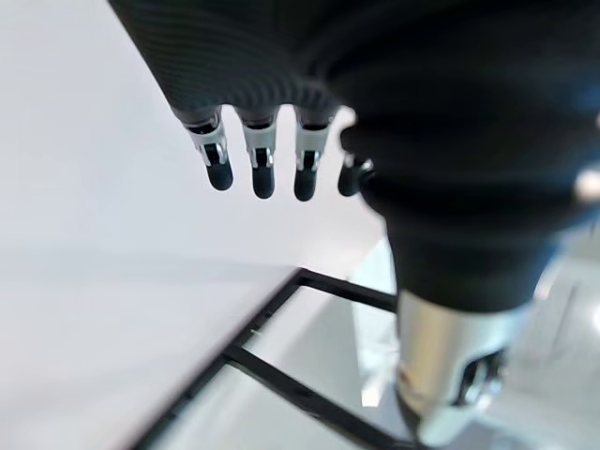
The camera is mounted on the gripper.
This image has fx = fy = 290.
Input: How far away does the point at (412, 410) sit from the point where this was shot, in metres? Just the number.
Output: 0.082
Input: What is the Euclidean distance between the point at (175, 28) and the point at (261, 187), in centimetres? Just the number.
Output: 14.1
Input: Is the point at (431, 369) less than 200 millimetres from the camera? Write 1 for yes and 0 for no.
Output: 1
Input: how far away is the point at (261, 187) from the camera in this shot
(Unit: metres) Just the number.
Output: 0.201
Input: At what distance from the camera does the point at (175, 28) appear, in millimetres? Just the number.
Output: 60
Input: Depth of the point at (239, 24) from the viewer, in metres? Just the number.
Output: 0.051
